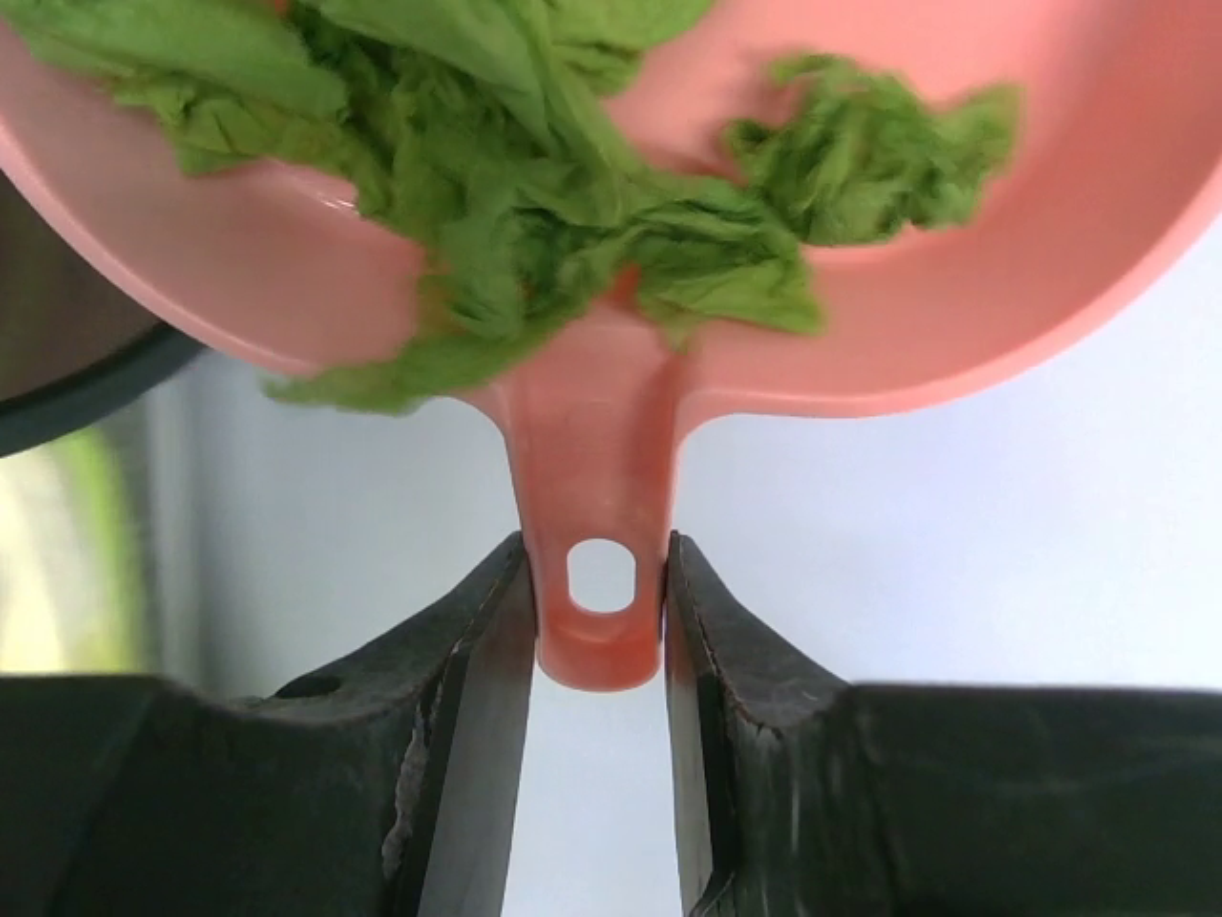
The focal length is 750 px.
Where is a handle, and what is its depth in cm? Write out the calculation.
Location: (587, 409)
Edges: (518, 495), (670, 499)
Apparent size = √((670 - 518)² + (499 - 495)²) = 152 px
Actual size ≈ 2.6 cm
Depth = focal length × actual size / apparent size = 750 × 2.6 / 152 = 12.8 cm
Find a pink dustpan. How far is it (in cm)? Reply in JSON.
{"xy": [256, 258], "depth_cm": 10.9}
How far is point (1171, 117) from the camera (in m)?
0.086
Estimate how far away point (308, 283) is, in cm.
11.1
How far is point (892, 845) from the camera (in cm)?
2.9
